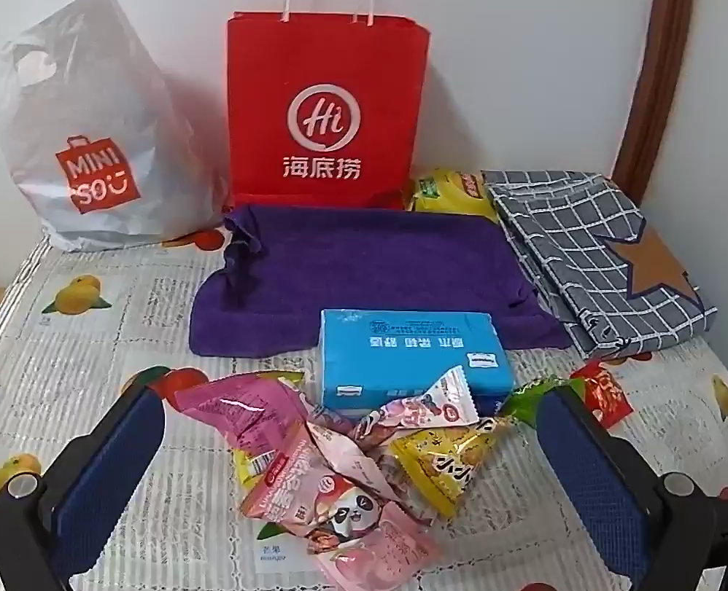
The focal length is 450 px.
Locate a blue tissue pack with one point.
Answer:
(411, 361)

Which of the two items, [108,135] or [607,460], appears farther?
[108,135]

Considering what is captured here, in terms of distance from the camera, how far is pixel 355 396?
1.103 ft

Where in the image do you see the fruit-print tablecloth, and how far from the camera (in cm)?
(82, 339), 39.1 cm

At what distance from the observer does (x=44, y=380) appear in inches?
13.53

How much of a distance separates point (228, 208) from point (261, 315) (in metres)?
0.255

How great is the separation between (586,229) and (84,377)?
0.667m

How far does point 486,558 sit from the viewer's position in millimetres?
278

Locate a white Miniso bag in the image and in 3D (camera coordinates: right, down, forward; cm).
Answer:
(97, 142), at (-29.1, -16.2, 40.5)

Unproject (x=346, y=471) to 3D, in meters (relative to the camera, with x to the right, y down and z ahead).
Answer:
(-0.011, 0.117, 0.282)

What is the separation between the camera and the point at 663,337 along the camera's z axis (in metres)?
0.452

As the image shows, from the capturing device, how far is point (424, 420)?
0.301 metres

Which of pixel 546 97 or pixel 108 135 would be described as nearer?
pixel 108 135

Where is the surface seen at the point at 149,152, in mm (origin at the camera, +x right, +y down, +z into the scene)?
(-236, -154, 434)

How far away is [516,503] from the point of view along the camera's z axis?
312 mm

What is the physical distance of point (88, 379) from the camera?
357 mm

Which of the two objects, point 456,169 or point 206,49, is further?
point 456,169

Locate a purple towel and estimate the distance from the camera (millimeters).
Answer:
(374,273), 523 millimeters

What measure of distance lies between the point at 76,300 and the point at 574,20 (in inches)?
31.73

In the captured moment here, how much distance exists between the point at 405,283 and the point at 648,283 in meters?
0.343

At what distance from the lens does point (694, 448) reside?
1.154 ft

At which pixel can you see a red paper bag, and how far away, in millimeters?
(327, 113), 489 millimeters
